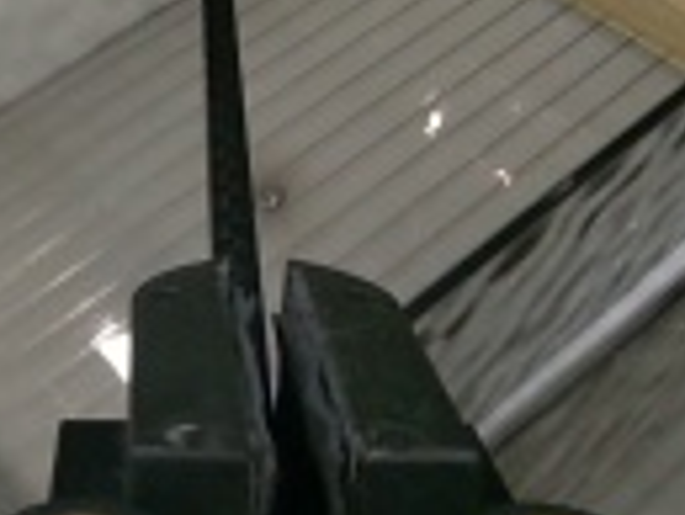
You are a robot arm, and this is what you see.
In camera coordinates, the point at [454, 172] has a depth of thirty centimetres.
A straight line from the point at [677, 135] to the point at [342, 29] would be thirteen centimetres long.
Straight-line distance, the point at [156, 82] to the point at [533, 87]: ten centimetres.
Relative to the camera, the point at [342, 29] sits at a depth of thirty-three centimetres.
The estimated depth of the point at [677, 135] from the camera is twenty-three centimetres.
